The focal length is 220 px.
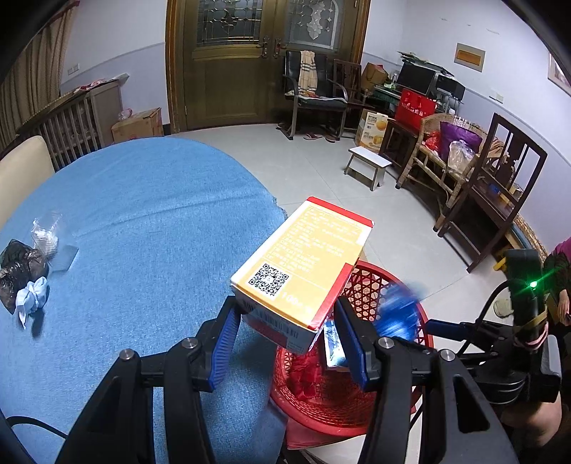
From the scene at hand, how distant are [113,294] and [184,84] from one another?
2.513 meters

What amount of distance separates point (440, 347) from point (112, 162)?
54.47 inches

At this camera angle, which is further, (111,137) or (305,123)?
(305,123)

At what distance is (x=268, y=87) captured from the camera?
6.690ft

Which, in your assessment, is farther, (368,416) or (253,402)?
(368,416)

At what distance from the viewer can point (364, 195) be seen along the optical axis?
4.836ft

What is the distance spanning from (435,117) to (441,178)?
54.4 centimetres

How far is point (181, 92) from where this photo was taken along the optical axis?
1764 mm

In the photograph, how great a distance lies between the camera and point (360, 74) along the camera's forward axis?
195.7cm

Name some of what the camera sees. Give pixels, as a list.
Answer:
- clear plastic wrapper (46, 235)
- dark crumpled bag (21, 268)
- white tissue wad (32, 296)

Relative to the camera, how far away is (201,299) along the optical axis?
20.2 centimetres

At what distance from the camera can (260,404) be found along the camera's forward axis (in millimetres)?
143

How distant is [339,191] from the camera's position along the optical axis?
4.831 feet

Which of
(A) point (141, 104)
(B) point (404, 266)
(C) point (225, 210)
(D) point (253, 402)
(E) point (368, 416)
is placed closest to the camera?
(D) point (253, 402)

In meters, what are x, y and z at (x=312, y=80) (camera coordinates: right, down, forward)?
(0.317, -1.803, 1.899)

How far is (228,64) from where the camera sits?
1.703 metres

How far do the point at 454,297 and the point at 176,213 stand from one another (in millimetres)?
1331

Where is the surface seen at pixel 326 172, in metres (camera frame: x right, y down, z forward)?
(0.339, -0.566, 1.638)
